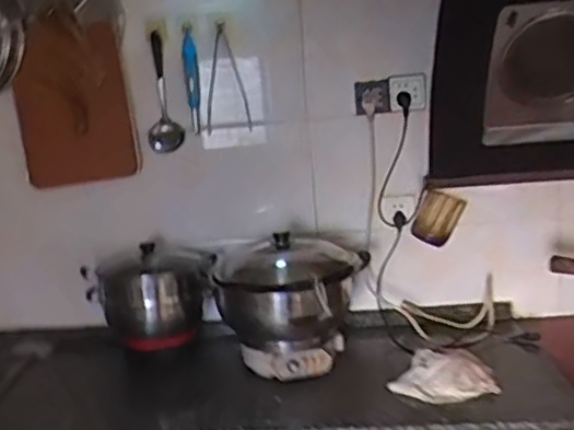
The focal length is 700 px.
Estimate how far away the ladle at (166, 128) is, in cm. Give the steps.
Edge pixels: (158, 30), (158, 153)
Real span ≈ 32.0 cm
Apparent span = 153 - 30 = 123 px
Depth = focal length × real span / apparent span = 700 × 32.0 / 123 = 182.1 cm
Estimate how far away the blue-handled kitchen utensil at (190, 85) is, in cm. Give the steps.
Edge pixels: (185, 23), (198, 134)
Real span ≈ 29.4 cm
Apparent span = √((198 - 185)² + (134 - 23)²) = 112 px
Depth = focal length × real span / apparent span = 700 × 29.4 / 112 = 183.8 cm
